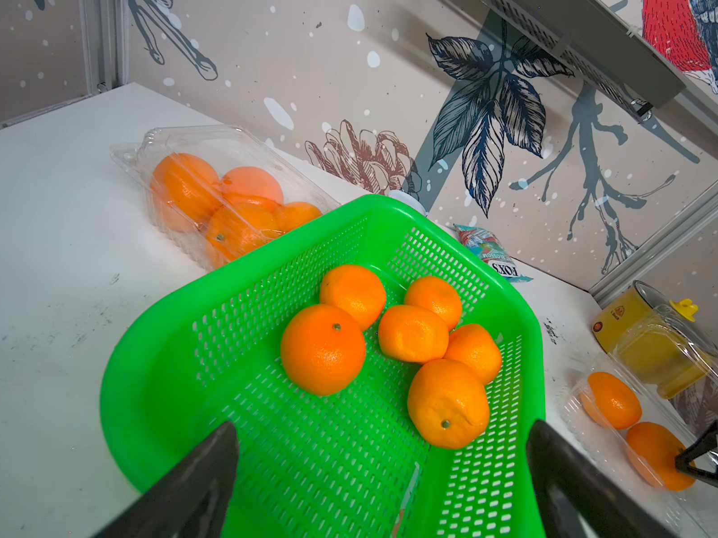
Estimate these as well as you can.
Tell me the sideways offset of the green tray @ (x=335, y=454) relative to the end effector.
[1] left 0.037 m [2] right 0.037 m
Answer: 1
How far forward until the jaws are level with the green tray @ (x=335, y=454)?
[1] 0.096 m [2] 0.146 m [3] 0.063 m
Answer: 1
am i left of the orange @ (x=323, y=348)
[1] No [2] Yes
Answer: 1
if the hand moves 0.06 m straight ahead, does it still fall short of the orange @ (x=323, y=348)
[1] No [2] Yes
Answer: 2
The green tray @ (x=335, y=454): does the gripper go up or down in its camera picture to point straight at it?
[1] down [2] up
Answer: 1
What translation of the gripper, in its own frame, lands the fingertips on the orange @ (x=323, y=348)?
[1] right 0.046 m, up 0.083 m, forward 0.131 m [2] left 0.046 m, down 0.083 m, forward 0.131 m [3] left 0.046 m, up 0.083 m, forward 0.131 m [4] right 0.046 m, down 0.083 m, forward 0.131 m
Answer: 2
